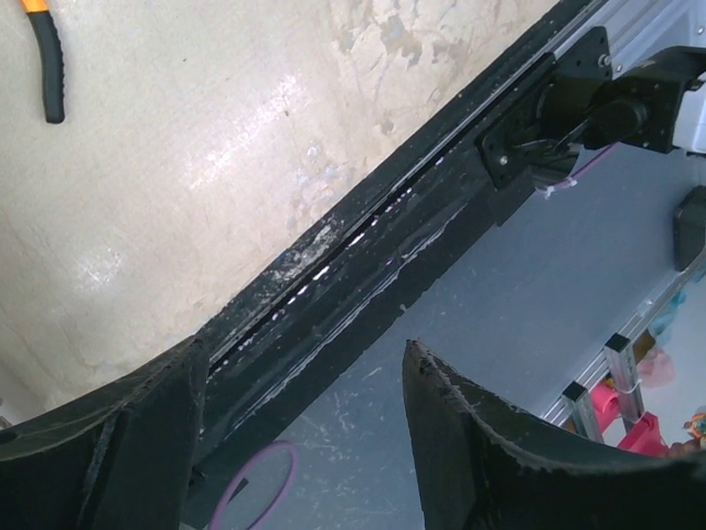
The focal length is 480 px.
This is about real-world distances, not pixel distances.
Euclidean pixel (525, 151)–pixel (667, 321) ... 95.1 inches
pixel (425, 54) camera distance ... 16.4 inches
pixel (601, 265) or pixel (137, 190) in front ... pixel (137, 190)
